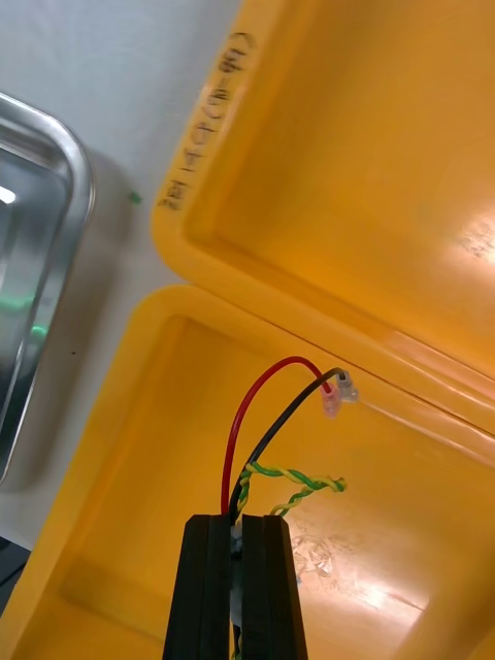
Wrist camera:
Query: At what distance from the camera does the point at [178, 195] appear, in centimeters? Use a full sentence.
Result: The point at [178, 195] is at a depth of 18.2 cm.
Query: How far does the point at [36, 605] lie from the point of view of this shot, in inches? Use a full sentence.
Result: In camera coordinates, the point at [36, 605] has a depth of 9.8 in.
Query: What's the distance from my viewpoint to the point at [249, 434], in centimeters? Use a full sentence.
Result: In camera coordinates, the point at [249, 434] has a depth of 27.9 cm.
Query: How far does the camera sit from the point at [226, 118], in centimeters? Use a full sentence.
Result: Along the camera's viewing axis, the point at [226, 118] is 17.3 cm out.
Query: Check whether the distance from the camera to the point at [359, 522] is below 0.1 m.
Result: No.
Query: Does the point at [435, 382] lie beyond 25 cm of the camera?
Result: No.
